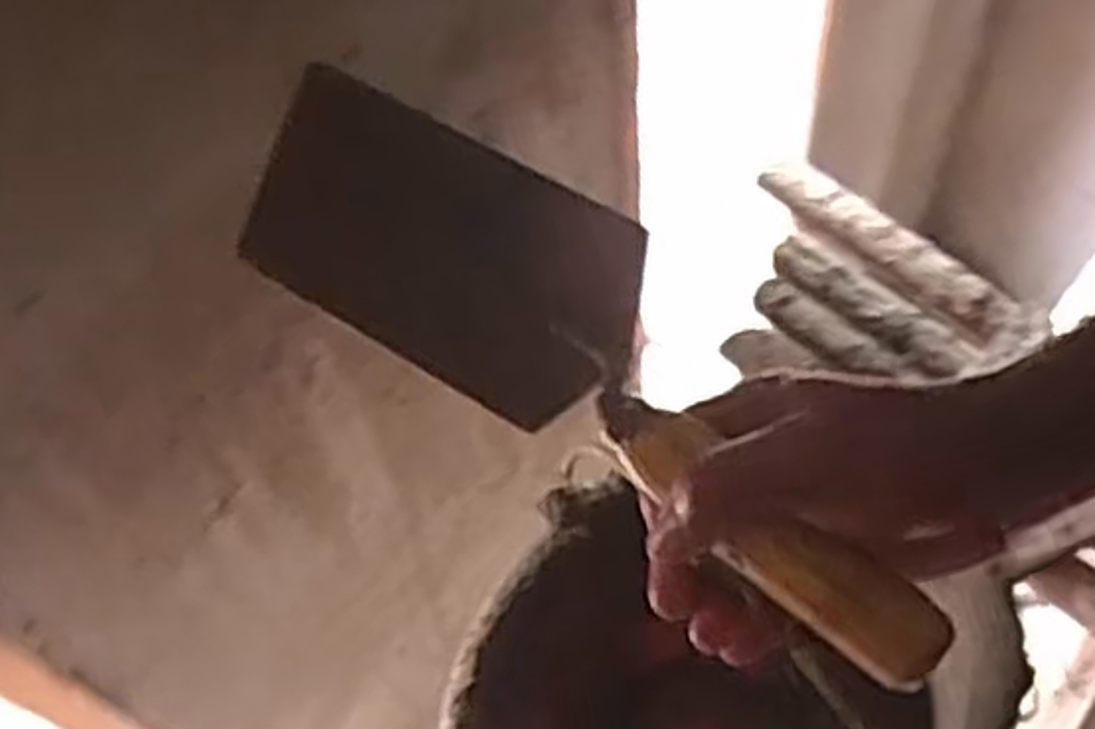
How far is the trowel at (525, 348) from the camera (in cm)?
44.6
